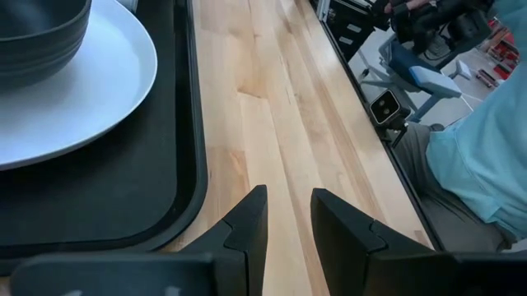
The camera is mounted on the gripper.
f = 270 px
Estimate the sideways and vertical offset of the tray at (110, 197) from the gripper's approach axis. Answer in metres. left: 0.125 metres, then down: 0.045 metres
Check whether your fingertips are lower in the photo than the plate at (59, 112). yes
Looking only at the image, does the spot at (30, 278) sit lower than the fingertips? yes
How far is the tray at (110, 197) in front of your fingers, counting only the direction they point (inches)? approximately 2.9 inches
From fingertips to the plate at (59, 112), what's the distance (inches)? approximately 8.1 inches
